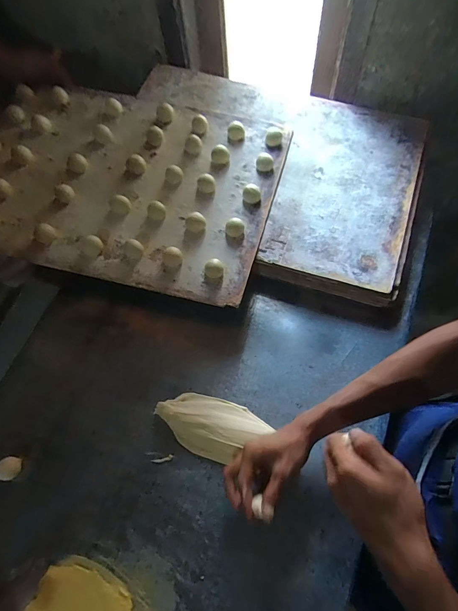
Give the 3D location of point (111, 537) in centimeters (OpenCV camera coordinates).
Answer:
(-17.1, 33.7, 43.1)

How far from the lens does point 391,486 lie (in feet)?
0.855

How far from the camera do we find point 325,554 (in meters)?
0.392

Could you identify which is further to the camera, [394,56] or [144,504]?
[394,56]

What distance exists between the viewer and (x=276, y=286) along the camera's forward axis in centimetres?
62.2

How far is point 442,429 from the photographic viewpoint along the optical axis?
0.411m

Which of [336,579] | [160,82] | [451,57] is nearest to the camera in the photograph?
[336,579]

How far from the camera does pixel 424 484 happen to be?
370mm

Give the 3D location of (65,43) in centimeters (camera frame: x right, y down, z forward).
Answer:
(-40.2, -63.1, 99.9)

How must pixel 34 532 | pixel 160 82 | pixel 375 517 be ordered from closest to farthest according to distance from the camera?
1. pixel 375 517
2. pixel 34 532
3. pixel 160 82

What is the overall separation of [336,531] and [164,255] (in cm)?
50.8

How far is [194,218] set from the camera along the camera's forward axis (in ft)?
2.023

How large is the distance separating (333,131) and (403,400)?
58.0 cm

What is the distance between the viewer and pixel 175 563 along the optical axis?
1.323 feet

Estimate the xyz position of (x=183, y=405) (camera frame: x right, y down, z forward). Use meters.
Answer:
(-0.071, 0.164, 0.504)

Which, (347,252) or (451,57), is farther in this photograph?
(451,57)

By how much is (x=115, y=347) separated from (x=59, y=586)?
0.367 m

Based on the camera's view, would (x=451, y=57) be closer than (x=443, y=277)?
Yes

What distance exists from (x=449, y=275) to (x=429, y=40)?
673 mm

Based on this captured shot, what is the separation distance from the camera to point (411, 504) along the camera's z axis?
0.833ft

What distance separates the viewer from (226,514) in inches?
16.94

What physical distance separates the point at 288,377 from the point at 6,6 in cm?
111.0

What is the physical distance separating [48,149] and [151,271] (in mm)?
370
